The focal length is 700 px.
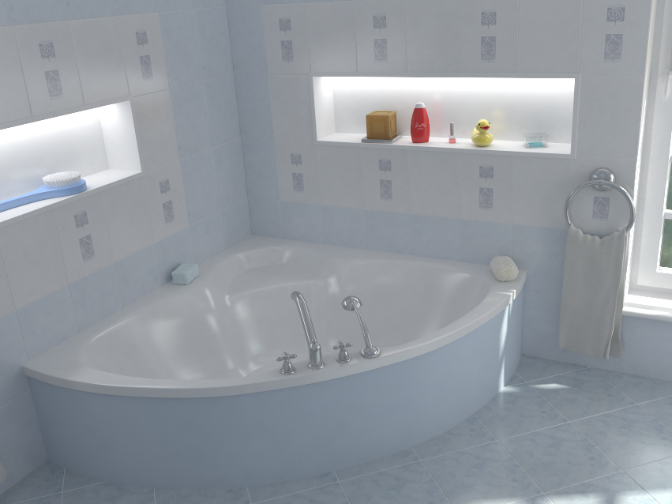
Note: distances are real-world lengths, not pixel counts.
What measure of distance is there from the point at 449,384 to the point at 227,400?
2.95 feet

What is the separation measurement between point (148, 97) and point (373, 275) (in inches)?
52.9

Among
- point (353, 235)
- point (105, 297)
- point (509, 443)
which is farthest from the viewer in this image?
point (353, 235)

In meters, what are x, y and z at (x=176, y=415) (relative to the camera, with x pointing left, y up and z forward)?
(0.57, -0.59, 2.52)

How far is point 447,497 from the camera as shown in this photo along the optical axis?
2508mm

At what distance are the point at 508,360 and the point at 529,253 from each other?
50 cm

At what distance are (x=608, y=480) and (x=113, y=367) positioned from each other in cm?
199

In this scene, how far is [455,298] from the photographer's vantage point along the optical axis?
332 centimetres

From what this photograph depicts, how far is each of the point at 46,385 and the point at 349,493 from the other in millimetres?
1211

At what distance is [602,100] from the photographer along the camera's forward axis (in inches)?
112

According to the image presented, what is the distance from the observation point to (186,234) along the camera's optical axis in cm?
346

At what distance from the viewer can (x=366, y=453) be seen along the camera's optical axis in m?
2.71

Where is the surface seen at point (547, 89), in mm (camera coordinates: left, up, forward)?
(-945, 724, 3108)

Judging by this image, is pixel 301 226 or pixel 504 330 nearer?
pixel 504 330

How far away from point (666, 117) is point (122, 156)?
2.36 m

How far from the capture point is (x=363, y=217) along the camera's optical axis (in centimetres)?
357

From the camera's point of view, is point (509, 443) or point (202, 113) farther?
point (202, 113)

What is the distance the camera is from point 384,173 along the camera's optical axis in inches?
135

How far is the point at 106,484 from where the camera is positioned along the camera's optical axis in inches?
106

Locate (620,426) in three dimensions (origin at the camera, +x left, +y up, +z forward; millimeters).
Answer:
(-1156, -708, 2827)

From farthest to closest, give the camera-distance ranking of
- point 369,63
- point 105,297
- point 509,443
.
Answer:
point 369,63, point 105,297, point 509,443

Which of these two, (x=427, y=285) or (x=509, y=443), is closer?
(x=509, y=443)

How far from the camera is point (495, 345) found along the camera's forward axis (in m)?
3.00
